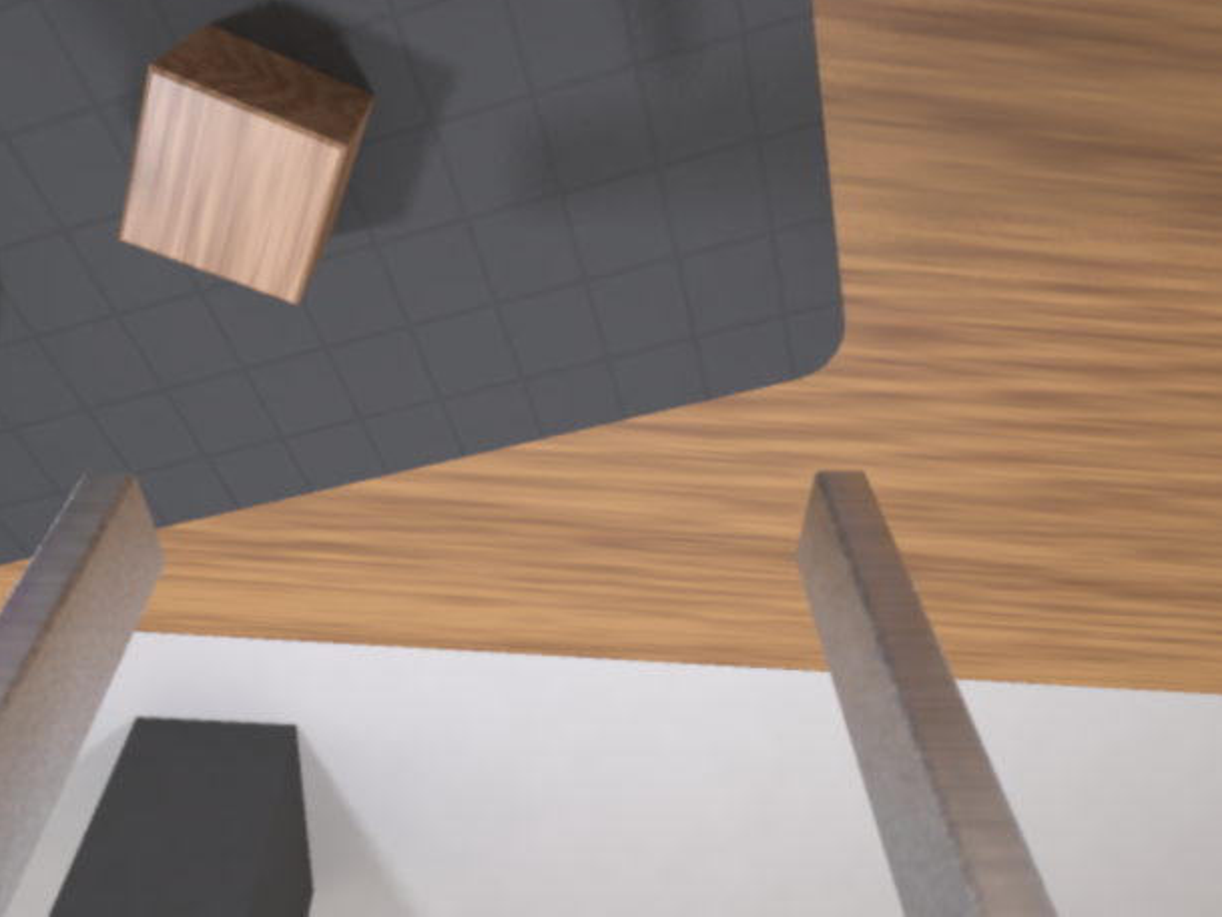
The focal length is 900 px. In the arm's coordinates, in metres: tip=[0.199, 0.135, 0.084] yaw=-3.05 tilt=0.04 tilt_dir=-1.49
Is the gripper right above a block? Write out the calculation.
Block: pixel (241, 161)
Where the gripper would land: (505, 226)
Gap right in the image ≈ -0.050 m
Gap up in the image ≈ 0.030 m
Image right, in the arm's axes = (cos(yaw), sin(yaw)) = (cos(-3.05), sin(-3.05)) = (-0.996, -0.091)
Image up, in the arm's axes = (-sin(yaw), cos(yaw)) = (0.091, -0.996)
Move = gap right × image right + gap up × image up = -0.050 × (-0.996, -0.091) + 0.030 × (0.091, -0.996) = (0.053, -0.025) m
Goal = tip + move = (0.199, 0.135) + (0.053, -0.025) = (0.252, 0.110) m
Length of the move = √(0.053² + (-0.025)²) = 0.059 m
Lined up (within 0.02 m)? 0.059 ≥ 0.02, so no
